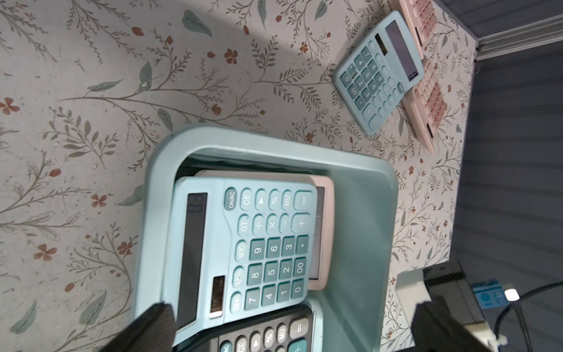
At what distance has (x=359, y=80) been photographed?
37.8 centimetres

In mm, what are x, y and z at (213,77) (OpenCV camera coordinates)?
(-75, -102, 284)

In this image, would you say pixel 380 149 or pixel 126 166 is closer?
pixel 126 166

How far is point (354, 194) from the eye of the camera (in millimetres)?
265

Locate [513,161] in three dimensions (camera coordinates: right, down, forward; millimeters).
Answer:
(556, -32, 587)

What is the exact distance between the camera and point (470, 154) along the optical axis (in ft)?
2.175

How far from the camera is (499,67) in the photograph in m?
0.627

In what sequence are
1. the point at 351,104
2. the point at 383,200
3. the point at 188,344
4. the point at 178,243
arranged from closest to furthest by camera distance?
the point at 178,243, the point at 188,344, the point at 383,200, the point at 351,104

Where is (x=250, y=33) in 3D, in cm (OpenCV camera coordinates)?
(-3.6, -15.9, 30.1)

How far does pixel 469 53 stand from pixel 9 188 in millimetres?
807

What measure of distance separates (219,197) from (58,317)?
0.183m

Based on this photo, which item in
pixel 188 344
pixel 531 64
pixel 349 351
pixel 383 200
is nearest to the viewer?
pixel 188 344

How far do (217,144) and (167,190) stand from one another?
0.035 meters

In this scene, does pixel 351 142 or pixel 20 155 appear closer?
pixel 20 155

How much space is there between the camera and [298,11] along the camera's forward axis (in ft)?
1.089

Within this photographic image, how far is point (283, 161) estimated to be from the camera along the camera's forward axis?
0.188 m

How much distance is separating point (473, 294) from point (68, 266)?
1.047 feet

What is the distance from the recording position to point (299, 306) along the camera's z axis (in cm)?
26.5

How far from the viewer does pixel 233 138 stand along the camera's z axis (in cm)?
15.2

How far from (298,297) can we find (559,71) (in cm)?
73.6

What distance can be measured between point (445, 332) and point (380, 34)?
40.5cm

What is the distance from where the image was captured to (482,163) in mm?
639
